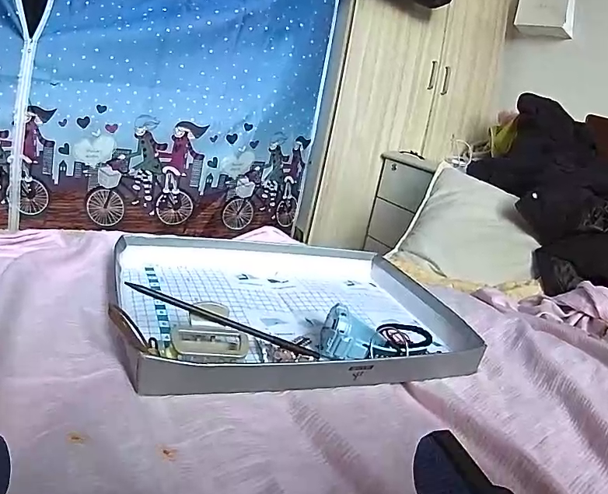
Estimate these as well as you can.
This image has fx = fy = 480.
Straight-line distance, the tray at (307, 375) to point (416, 143): 1290 millimeters.
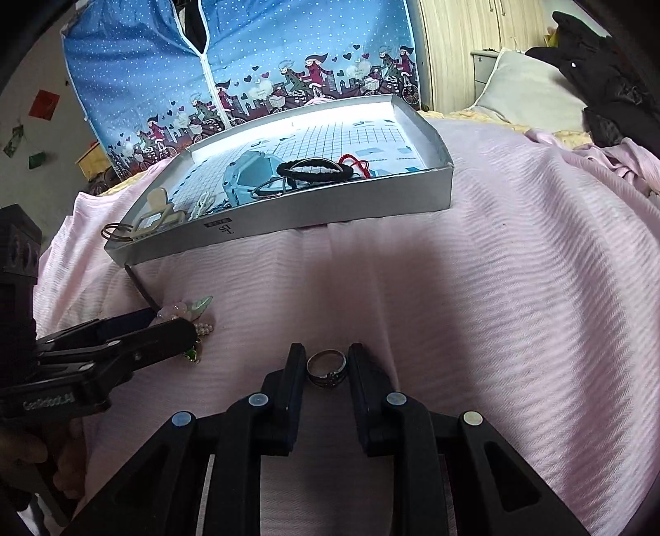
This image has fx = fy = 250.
Straight-line distance, point (272, 280) to point (366, 497): 125 millimeters.
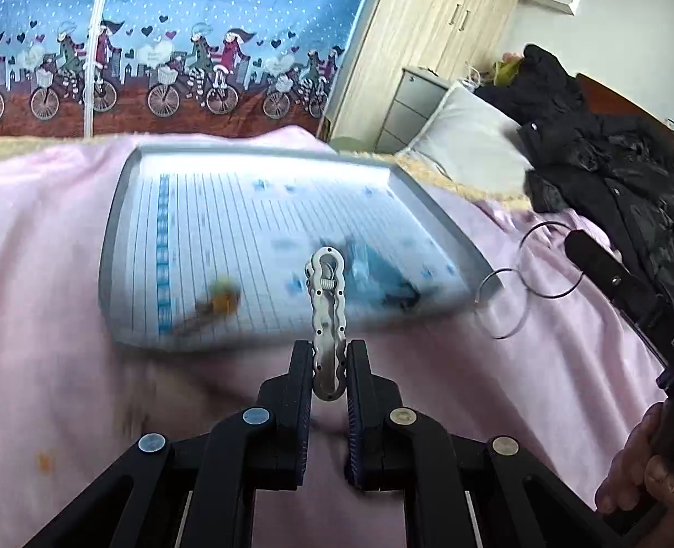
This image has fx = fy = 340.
Straight-line distance, point (237, 70) to point (179, 185): 684 millimeters.
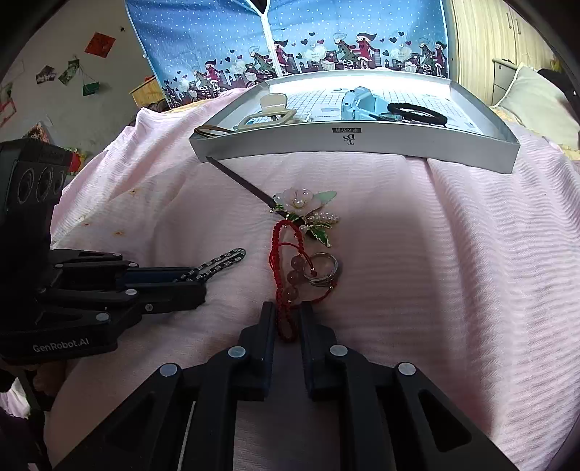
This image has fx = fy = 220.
Straight-line distance, point (442, 213) to point (225, 67): 1157 millimeters.
